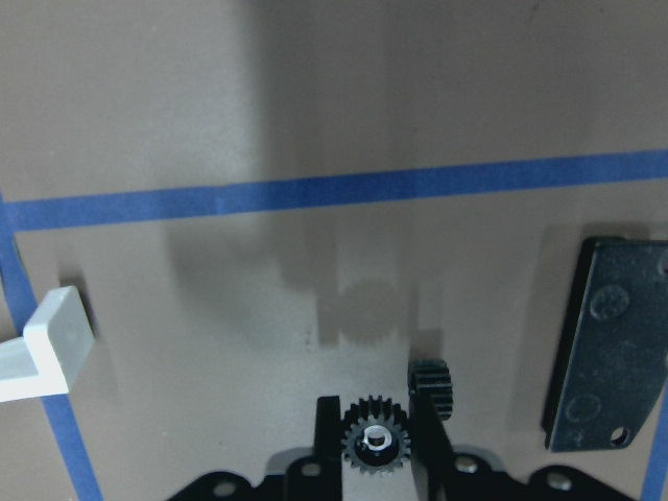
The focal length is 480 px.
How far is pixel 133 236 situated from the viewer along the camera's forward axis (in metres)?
0.16

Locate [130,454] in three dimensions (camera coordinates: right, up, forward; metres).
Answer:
(-0.081, -0.079, 0.190)

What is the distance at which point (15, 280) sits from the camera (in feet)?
0.53

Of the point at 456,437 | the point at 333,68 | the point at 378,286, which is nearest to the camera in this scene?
the point at 333,68

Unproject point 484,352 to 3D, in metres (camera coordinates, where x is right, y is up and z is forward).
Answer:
(0.056, -0.038, 0.183)

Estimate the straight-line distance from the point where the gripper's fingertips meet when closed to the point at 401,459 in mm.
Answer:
45

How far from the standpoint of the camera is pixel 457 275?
170mm

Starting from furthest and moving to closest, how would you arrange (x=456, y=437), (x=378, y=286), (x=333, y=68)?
(x=456, y=437), (x=378, y=286), (x=333, y=68)

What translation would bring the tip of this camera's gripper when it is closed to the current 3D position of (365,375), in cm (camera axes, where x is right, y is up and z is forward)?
(-0.1, 1.1, 2.3)

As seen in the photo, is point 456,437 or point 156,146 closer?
point 156,146

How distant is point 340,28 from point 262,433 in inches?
5.83

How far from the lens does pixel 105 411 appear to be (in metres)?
0.18

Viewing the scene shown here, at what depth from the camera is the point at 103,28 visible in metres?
0.14

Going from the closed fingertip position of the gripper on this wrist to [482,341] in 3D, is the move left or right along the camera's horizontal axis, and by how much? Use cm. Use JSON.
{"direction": "right", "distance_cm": 4.2}

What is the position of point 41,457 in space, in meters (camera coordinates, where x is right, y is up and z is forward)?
(-0.115, -0.080, 0.188)

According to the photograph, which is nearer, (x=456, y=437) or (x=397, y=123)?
(x=397, y=123)

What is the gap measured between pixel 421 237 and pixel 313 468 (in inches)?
3.24

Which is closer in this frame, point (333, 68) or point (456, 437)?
point (333, 68)

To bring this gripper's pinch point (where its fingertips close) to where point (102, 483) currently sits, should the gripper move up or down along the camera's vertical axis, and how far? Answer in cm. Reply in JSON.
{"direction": "down", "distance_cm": 3.6}

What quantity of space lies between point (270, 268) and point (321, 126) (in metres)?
0.05

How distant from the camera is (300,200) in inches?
6.17

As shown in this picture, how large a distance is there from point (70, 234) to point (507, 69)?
14.6cm

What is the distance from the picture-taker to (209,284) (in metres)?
0.17

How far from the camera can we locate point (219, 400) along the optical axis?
7.20 inches

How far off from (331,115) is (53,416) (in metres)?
0.15

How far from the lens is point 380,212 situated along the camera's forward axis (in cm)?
16.0

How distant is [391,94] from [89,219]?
10.3cm
